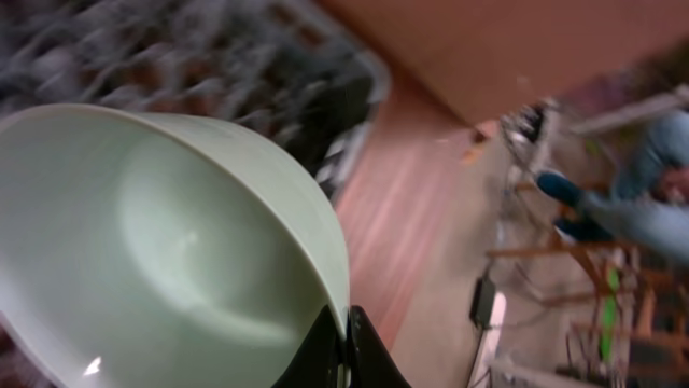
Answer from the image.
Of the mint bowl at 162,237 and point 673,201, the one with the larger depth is point 673,201.
